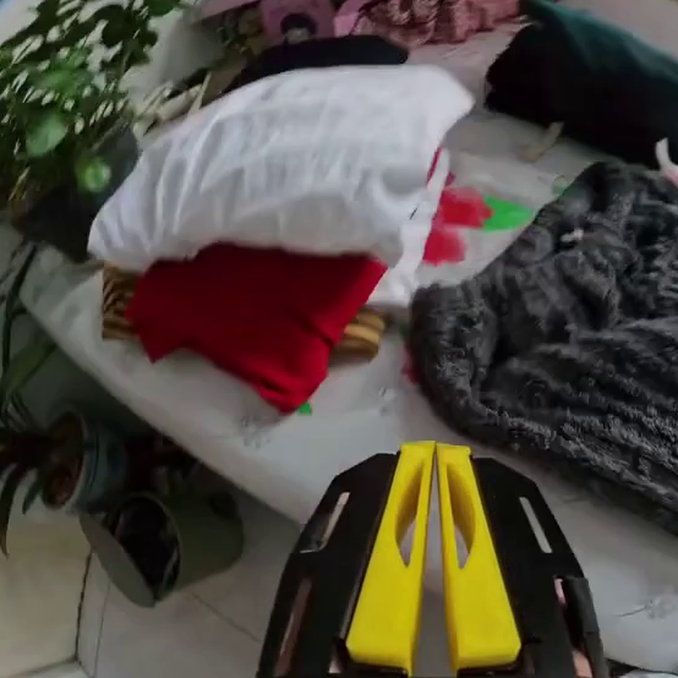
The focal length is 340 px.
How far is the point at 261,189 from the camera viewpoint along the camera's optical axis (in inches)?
10.54

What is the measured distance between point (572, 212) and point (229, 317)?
0.436 metres

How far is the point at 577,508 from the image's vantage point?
0.226 meters

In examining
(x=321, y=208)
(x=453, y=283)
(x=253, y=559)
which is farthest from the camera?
(x=253, y=559)

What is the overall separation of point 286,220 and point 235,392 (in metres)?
0.210

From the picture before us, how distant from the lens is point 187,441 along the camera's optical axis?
40.8 cm

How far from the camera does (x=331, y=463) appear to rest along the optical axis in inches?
12.94

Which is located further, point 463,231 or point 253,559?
point 253,559

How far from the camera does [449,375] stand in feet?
1.010

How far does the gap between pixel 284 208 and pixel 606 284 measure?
1.075 ft

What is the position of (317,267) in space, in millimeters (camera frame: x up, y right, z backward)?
(67, -21, -331)

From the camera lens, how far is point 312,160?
10.00 inches

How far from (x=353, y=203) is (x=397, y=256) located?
0.073m

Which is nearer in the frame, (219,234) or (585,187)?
(219,234)

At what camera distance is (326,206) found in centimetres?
25.3

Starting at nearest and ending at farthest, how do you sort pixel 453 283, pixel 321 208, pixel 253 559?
pixel 321 208 → pixel 453 283 → pixel 253 559

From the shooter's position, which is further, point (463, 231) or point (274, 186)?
point (463, 231)

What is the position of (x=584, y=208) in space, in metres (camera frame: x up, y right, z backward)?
(0.205, 0.312, -0.388)

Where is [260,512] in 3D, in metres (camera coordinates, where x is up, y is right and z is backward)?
(-0.670, -0.356, -1.293)

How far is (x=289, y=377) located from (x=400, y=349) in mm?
122

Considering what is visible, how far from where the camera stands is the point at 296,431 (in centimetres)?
35.4

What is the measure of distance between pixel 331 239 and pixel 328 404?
169 millimetres

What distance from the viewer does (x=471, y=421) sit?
0.943ft
